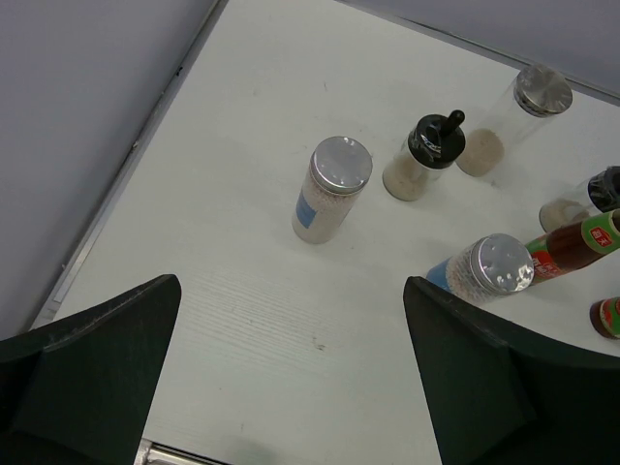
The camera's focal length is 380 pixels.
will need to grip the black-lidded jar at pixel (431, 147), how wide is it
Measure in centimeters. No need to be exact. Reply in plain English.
I'd estimate 6 cm.
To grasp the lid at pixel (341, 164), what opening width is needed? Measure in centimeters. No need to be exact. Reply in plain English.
Probably around 6 cm.
